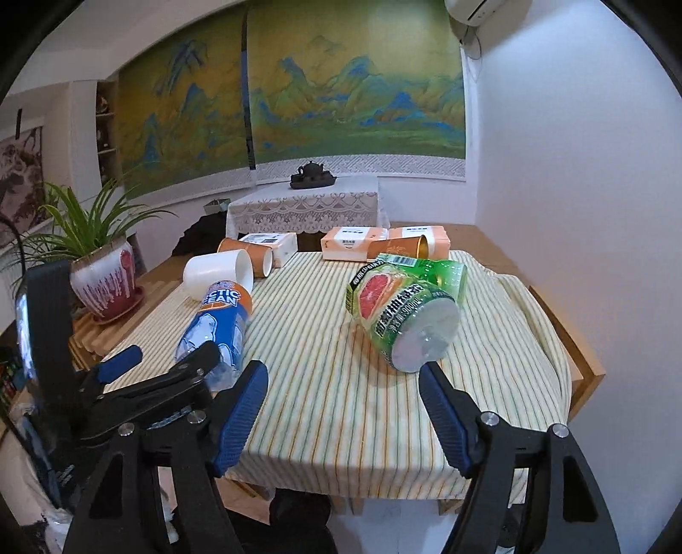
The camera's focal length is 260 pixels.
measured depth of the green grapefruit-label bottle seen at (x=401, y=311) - 8 inches.
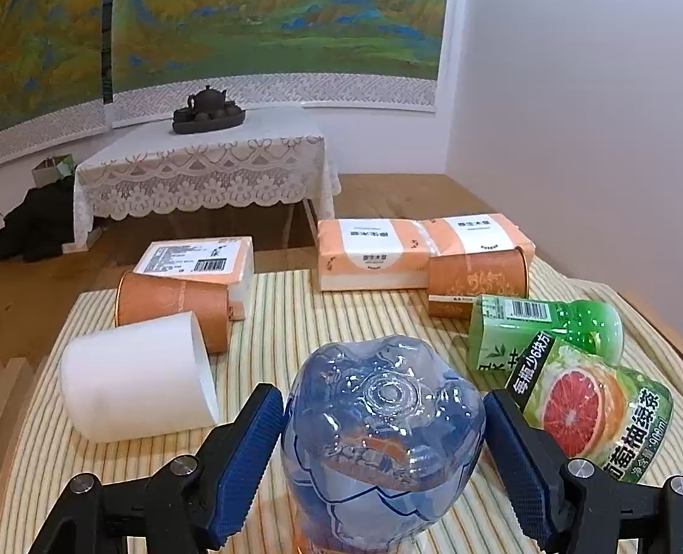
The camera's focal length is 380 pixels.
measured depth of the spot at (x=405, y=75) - 60 inches.
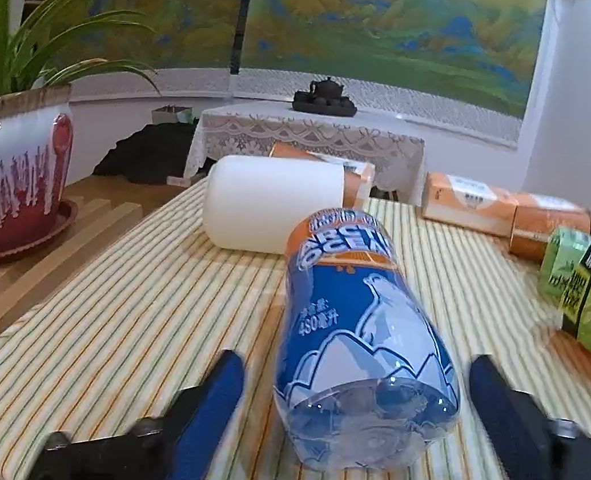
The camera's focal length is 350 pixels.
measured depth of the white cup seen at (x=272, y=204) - 9 inches.
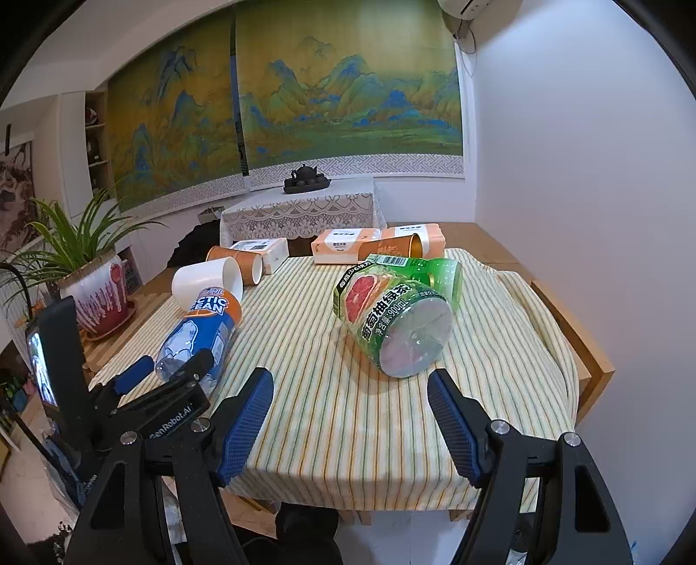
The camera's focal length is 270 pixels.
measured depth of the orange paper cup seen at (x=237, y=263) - 16 inches.
